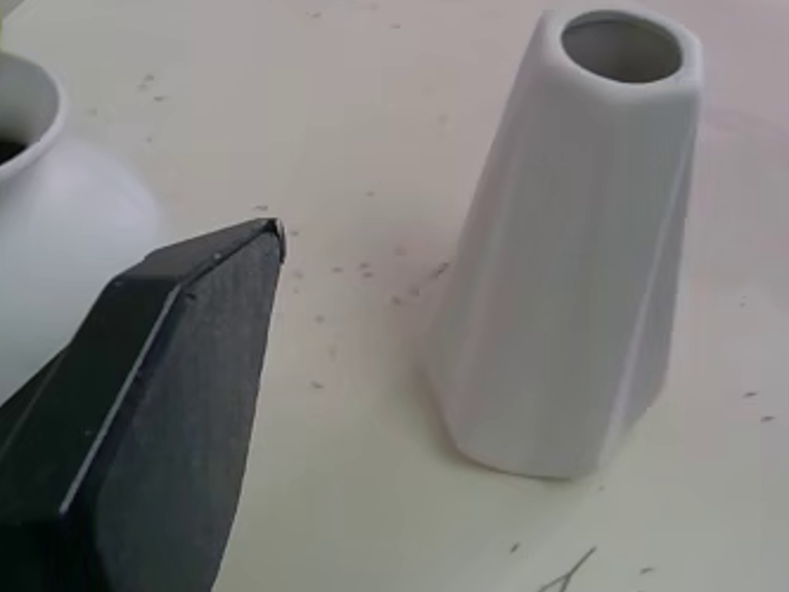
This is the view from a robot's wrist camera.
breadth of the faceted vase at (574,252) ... 6cm
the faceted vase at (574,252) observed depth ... 23cm
